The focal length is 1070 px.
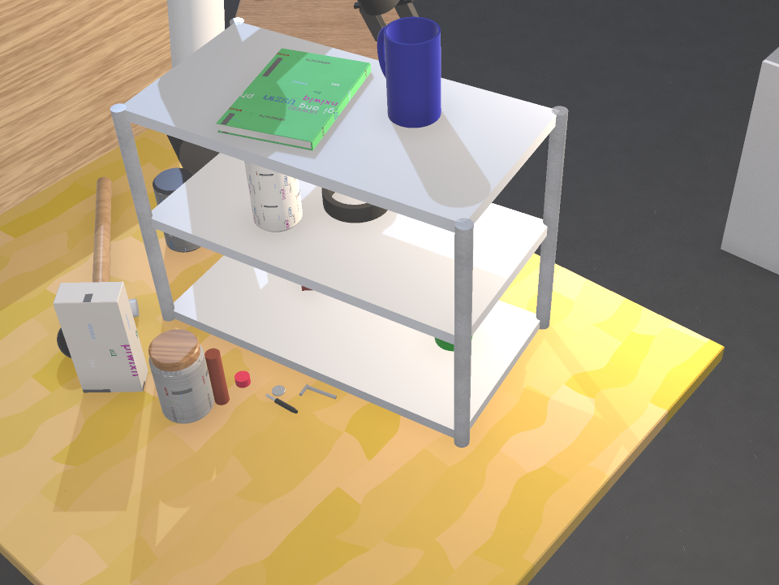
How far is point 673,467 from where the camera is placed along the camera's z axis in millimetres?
2161

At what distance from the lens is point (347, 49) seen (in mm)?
2523

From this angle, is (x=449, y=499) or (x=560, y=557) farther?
(x=560, y=557)

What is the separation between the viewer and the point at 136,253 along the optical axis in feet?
5.563

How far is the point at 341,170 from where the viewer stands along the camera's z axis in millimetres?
1225

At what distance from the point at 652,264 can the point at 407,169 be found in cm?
152.8

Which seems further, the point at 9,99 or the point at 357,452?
the point at 9,99

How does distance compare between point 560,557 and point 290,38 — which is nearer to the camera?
point 290,38

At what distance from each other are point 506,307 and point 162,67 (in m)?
0.874

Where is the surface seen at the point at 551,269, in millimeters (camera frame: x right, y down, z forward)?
(221, -32, 1459)

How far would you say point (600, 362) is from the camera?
1483 millimetres

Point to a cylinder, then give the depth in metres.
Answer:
(217,376), 1.414 metres

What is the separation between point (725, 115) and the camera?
3.073 meters

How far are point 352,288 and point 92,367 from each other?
38.5 centimetres

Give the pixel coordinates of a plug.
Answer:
[282,404]

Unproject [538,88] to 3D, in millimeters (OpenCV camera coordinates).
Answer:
(448, -613, 3218)

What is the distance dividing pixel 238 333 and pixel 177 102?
0.353 meters

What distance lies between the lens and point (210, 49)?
1437 millimetres

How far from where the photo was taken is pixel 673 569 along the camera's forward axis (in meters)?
1.988
